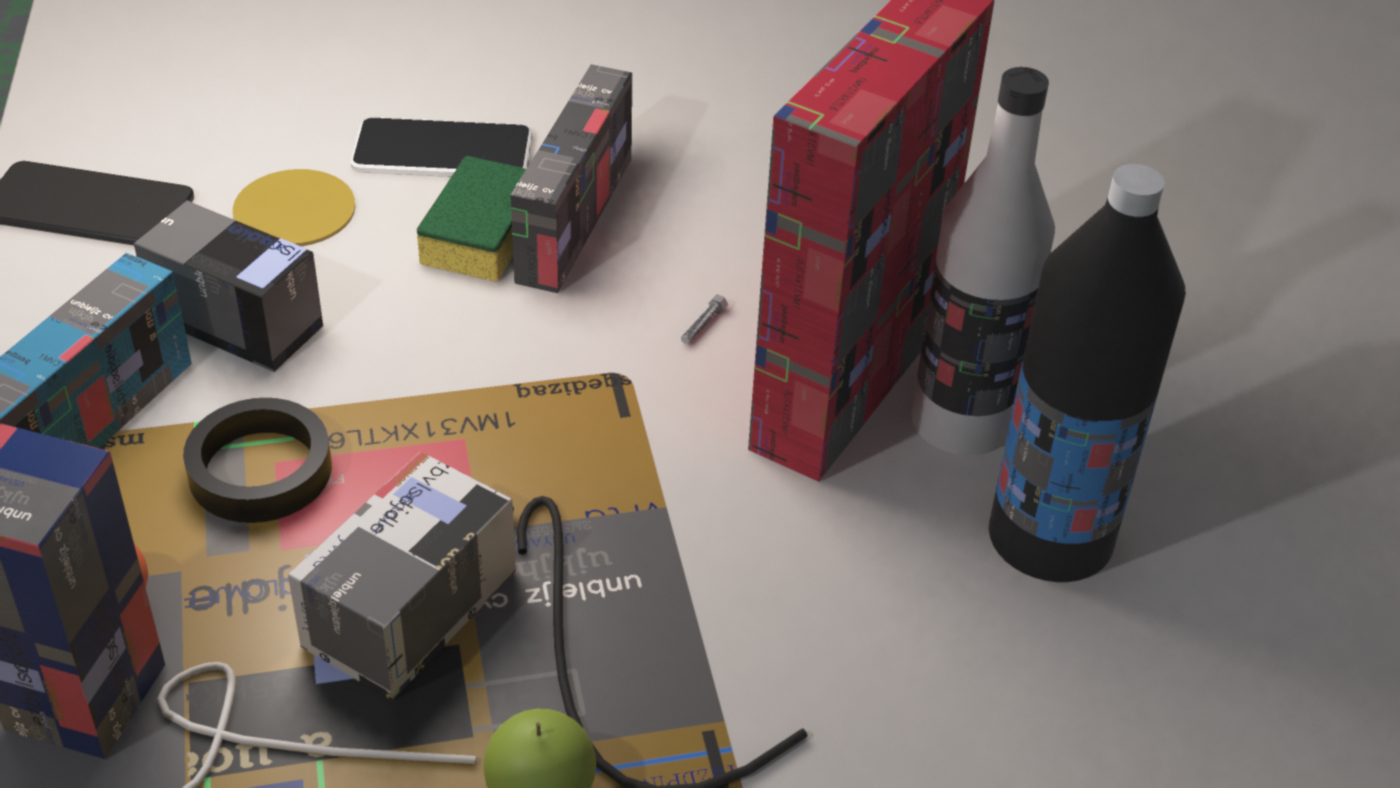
Query: So how far is the bolt near <705, 317> from the point at <187, 476>?
Result: The estimated distance from the point at <187, 476> to the bolt near <705, 317> is 1.3 feet.
Query: Is the box near <69, 597> nearer the camera than the bolt near <705, 317> is? (yes/no)
Result: yes
Query: Is the point at <1357, 176> in excess of 7 feet from the lens? (yes/no)
Result: no
Query: Depth of the point at <187, 476> from the viewer?
Result: In this image, the depth of the point at <187, 476> is roughly 4.3 feet.
Query: camera to the point at <1022, 179> distance pls
Result: From the viewpoint of this photo, the point at <1022, 179> is 4.0 feet away.
Query: please estimate depth for the point at <342, 551>
Result: The range from the camera to the point at <342, 551> is 3.9 feet.
